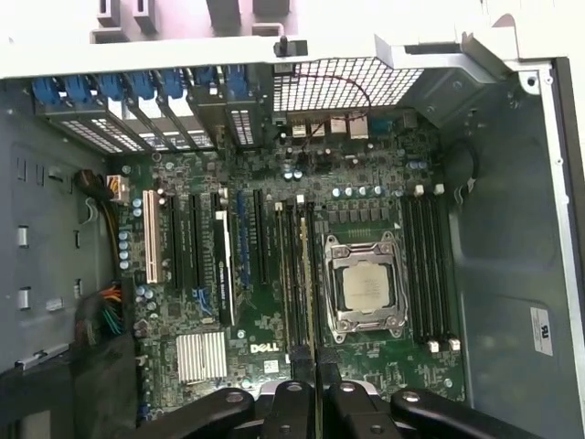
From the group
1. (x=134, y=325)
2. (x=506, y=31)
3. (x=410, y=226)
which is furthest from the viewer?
(x=410, y=226)

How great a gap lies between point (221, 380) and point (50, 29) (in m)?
0.40

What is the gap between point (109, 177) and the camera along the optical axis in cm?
32.6

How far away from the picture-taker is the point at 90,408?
24.2cm

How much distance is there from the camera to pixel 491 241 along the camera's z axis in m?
0.30

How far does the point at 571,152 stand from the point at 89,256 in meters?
0.36

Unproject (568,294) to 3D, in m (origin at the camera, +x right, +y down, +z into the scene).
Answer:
(0.163, 0.041, 0.210)

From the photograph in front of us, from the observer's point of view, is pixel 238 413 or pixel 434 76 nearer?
pixel 238 413

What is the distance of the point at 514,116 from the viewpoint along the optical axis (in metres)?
0.26

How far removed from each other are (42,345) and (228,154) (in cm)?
18.5

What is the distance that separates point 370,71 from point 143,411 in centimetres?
35.2

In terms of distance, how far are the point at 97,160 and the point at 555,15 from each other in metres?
0.36

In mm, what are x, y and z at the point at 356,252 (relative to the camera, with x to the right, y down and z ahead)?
(64, 27, 350)

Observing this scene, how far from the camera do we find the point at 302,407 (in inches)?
4.01

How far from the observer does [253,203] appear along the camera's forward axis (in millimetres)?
354

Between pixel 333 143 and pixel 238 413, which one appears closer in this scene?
pixel 238 413

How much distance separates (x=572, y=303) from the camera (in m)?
0.21

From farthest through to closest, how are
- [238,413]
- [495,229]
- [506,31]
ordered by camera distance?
1. [495,229]
2. [506,31]
3. [238,413]

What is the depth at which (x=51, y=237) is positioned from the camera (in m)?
0.26

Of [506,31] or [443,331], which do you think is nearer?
[506,31]

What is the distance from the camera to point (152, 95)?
0.24 metres

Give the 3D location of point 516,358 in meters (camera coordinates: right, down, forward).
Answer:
(0.173, 0.102, 0.274)

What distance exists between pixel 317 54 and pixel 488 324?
0.26m
